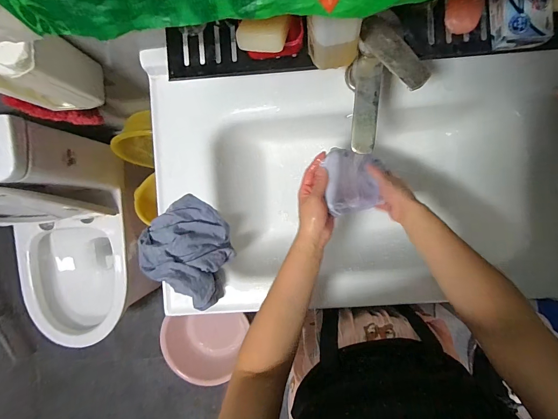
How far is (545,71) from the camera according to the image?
0.508 m

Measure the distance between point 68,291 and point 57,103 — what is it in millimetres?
824

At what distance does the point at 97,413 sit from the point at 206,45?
167.9cm

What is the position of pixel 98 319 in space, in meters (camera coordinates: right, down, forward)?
(-0.671, 0.414, 1.203)

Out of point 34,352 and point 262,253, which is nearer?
point 262,253

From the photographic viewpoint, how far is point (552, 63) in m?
0.508

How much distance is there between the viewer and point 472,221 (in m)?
0.647

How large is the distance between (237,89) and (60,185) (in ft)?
1.738

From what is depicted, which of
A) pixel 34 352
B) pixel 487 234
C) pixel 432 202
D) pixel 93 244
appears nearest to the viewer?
pixel 487 234

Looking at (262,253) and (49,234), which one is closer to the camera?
(262,253)

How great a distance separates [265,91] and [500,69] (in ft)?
1.545

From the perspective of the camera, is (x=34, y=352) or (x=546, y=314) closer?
(x=546, y=314)

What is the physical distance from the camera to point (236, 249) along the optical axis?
670 millimetres

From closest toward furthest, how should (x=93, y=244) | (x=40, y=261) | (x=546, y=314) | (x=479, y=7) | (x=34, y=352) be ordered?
(x=479, y=7), (x=546, y=314), (x=40, y=261), (x=93, y=244), (x=34, y=352)

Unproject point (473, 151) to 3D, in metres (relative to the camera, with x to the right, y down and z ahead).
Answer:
(0.421, -0.124, 0.634)

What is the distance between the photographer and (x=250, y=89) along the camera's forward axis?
69.9 centimetres

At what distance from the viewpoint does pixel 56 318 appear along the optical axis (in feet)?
3.632

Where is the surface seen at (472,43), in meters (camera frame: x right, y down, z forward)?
(0.269, -0.230, 0.412)

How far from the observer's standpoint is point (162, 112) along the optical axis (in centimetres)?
62.5

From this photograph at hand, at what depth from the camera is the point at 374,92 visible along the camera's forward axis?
1.459ft

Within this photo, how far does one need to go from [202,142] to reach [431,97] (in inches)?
18.67

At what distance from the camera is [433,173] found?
710 mm

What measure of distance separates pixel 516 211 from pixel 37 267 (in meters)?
1.375
